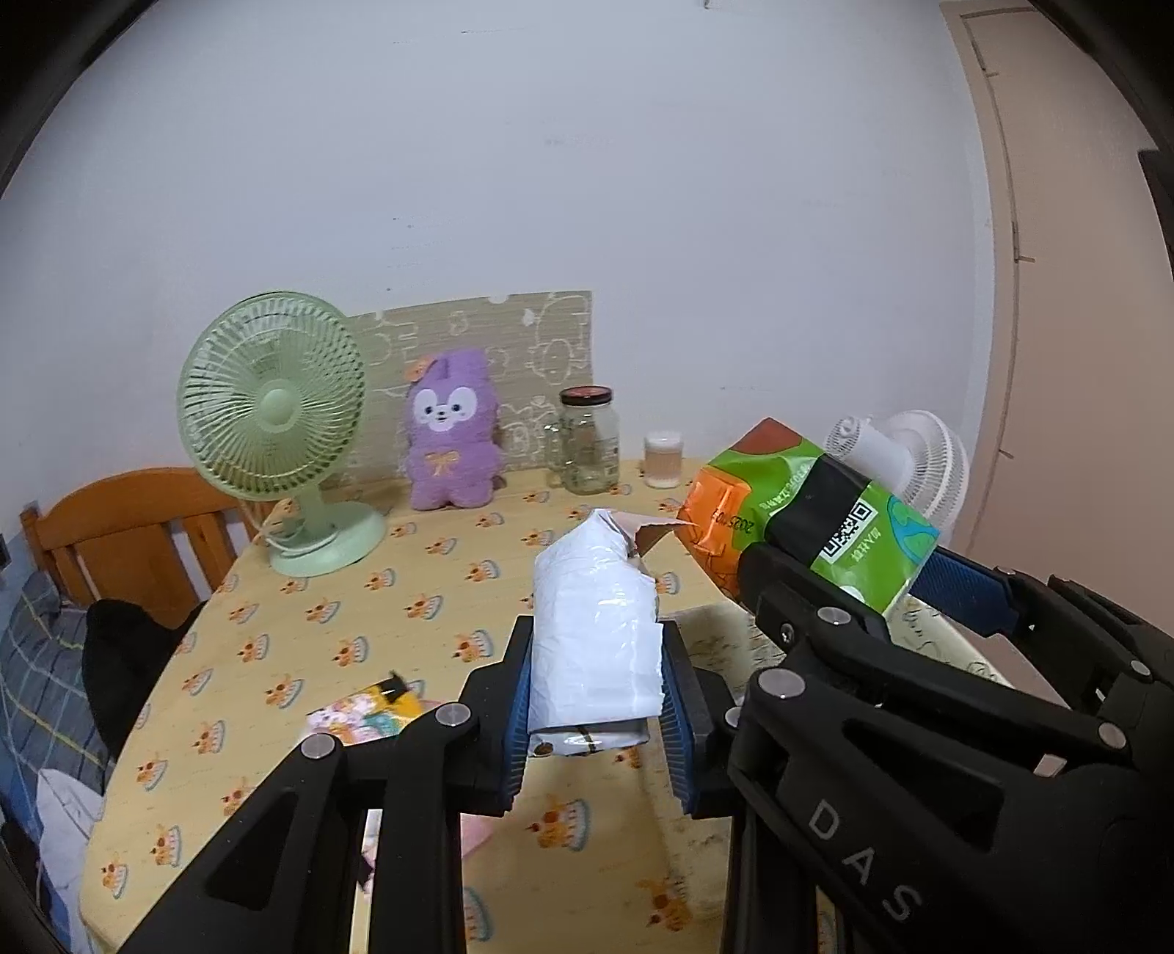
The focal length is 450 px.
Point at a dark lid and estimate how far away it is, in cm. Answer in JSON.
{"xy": [588, 395], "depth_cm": 57.9}
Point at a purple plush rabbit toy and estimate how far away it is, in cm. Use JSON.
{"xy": [454, 459], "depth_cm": 57.6}
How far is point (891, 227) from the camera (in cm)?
63.3
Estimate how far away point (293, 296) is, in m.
0.326
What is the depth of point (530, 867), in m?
0.196
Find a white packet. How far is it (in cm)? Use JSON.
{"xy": [596, 630], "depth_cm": 8.9}
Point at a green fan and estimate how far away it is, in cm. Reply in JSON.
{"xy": [271, 382], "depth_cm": 33.4}
